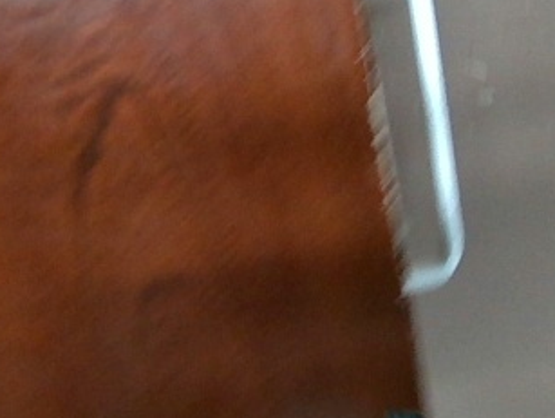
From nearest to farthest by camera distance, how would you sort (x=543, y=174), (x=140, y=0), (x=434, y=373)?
1. (x=140, y=0)
2. (x=543, y=174)
3. (x=434, y=373)

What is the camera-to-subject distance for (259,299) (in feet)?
1.020

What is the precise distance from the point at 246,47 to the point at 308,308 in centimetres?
11.6

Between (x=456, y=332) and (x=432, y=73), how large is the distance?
199 mm

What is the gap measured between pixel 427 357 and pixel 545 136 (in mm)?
186

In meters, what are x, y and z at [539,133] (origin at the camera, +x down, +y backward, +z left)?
(-0.052, -0.502, -0.176)

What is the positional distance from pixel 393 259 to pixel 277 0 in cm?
11.8

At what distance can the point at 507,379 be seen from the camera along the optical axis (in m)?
0.569

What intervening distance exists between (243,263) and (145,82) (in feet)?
0.288

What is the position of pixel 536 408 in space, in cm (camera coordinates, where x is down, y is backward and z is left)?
(15.6, -57.9, -20.0)

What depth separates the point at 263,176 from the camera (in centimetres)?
29.1

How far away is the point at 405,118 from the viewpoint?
49.6 centimetres

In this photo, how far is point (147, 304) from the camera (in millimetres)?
310

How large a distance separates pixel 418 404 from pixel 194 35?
0.640 feet

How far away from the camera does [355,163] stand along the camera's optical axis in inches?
11.44

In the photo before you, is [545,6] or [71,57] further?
[545,6]

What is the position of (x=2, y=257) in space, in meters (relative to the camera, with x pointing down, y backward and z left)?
(0.022, -0.302, 0.123)

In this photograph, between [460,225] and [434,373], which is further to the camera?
[434,373]

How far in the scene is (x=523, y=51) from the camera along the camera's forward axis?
0.483 meters

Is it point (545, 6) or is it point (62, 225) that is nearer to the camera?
point (62, 225)

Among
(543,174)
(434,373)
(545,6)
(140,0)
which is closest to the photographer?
(140,0)

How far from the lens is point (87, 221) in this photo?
11.64 inches

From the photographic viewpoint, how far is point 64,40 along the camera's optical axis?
270 millimetres
